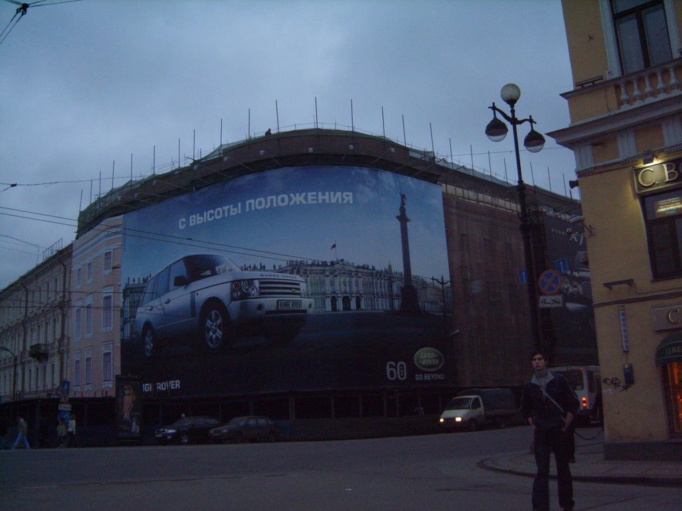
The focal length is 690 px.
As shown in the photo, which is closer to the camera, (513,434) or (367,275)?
(513,434)

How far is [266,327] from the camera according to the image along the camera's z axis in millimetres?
37688

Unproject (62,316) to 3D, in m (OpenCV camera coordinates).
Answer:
(-21.56, 4.72, 53.25)

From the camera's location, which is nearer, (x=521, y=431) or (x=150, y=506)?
(x=150, y=506)

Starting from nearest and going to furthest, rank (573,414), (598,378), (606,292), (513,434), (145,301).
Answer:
(573,414), (606,292), (513,434), (598,378), (145,301)

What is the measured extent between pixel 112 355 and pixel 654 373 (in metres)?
40.1

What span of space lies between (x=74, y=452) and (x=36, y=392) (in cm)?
3809

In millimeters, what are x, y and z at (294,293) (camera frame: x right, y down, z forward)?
(-2584, 2101, 38344)

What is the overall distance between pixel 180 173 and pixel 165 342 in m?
11.5

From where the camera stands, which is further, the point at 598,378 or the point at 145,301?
the point at 145,301

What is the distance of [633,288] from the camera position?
14.1 metres

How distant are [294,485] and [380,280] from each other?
28.7 metres

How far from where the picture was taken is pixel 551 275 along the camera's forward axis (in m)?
15.8

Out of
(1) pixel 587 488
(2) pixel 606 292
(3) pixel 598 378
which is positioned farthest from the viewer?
(3) pixel 598 378

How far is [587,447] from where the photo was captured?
18.2 metres

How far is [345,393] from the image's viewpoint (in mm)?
37281

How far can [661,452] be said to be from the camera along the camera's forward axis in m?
13.1

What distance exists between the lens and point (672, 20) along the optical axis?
46.8 feet

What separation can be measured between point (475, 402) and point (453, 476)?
2303cm

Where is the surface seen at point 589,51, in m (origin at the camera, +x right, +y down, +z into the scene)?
(5.52, -4.53, 15.23)

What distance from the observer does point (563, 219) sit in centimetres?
5444

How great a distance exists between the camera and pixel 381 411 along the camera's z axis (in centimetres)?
3812

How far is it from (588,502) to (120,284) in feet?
140
